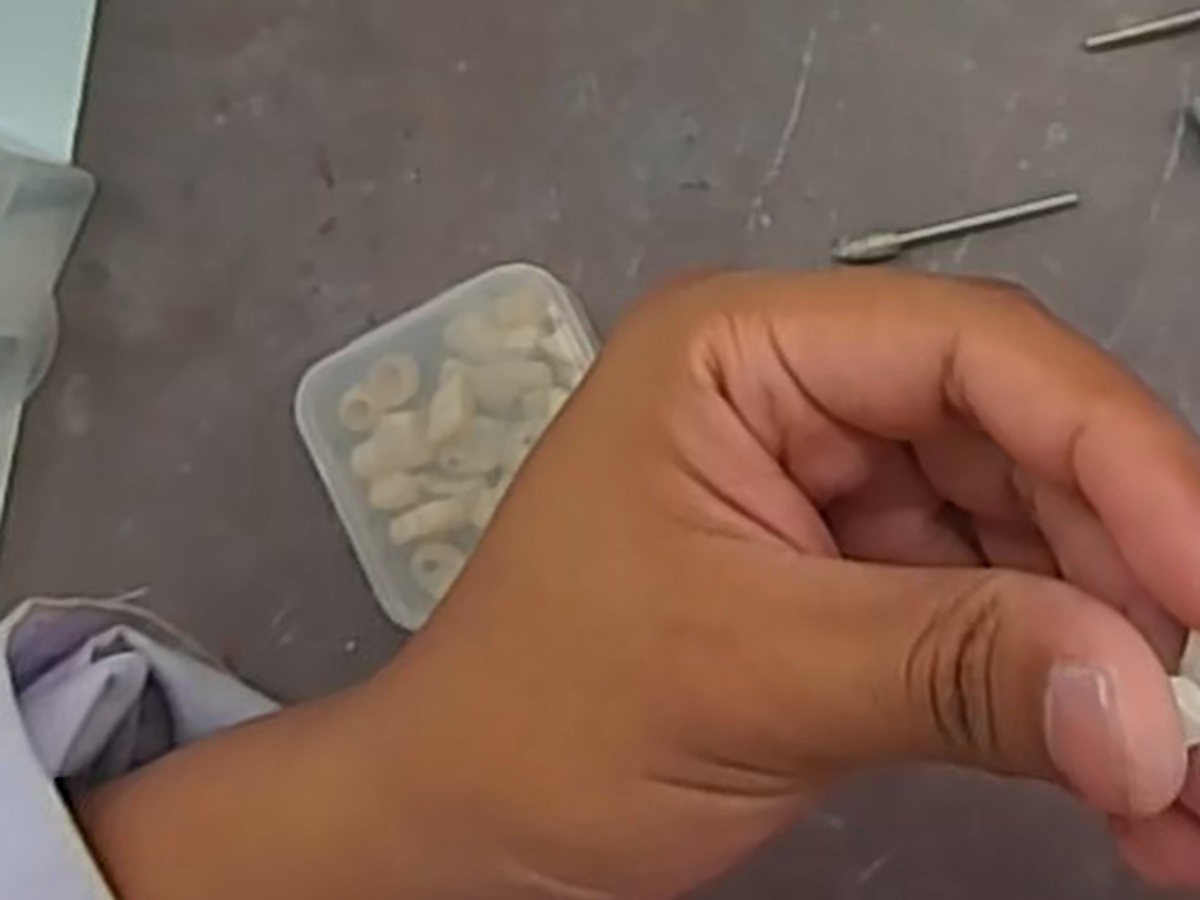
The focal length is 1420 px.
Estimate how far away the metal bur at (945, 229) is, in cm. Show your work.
Edge pixels: (834, 256), (1080, 202)
Physical size ≈ 4.8 cm
Size in pixels = √((1080 − 834)² + (256 − 202)²) = 252 px
Depth = focal length × physical size ÷ size in pixels = 1420 × 4.8 ÷ 252 = 27.0 cm
